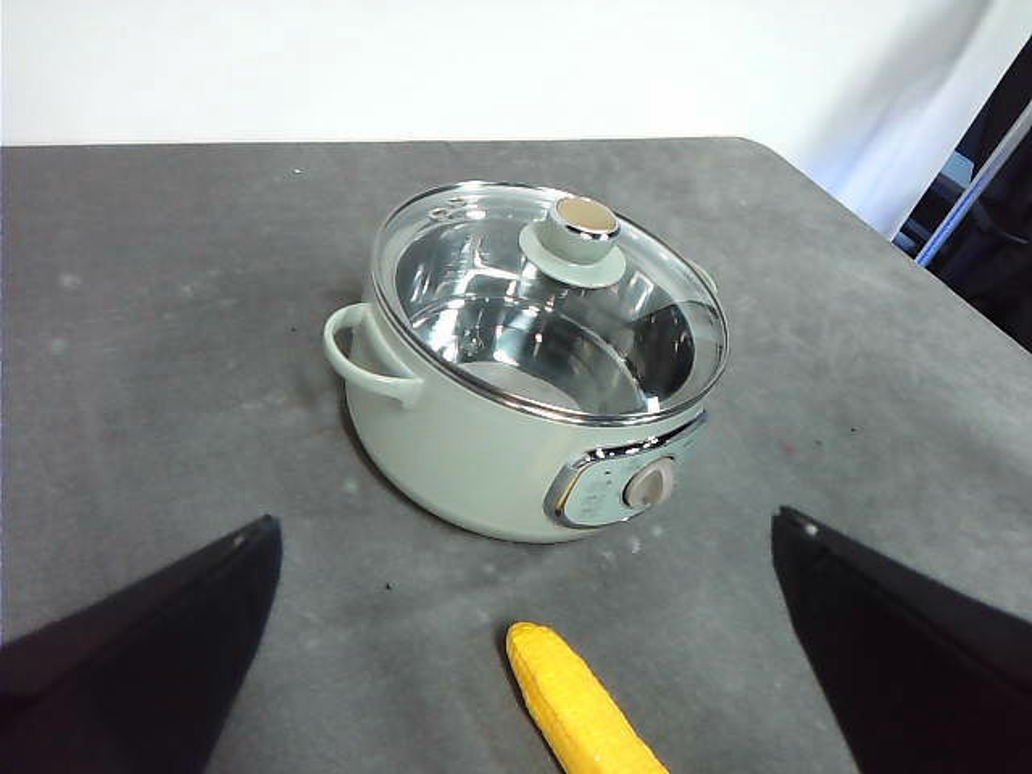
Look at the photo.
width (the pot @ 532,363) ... 9 in
